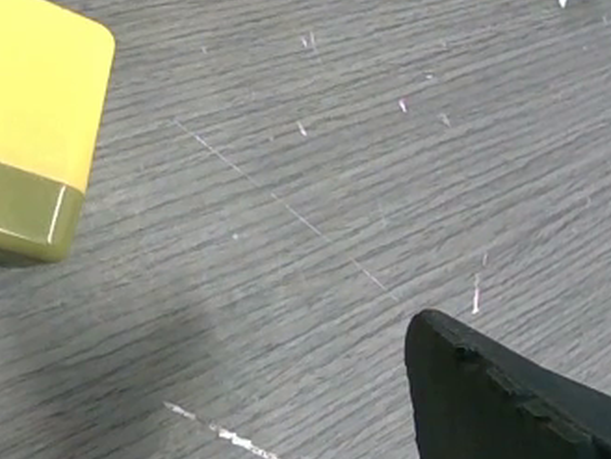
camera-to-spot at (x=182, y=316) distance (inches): 6.9
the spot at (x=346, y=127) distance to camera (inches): 8.2
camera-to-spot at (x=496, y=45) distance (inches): 9.6
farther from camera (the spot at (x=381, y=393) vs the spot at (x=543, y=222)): spot at (x=543, y=222)
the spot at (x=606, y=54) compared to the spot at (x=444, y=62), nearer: spot at (x=444, y=62)
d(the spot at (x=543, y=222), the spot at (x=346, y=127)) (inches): 3.0
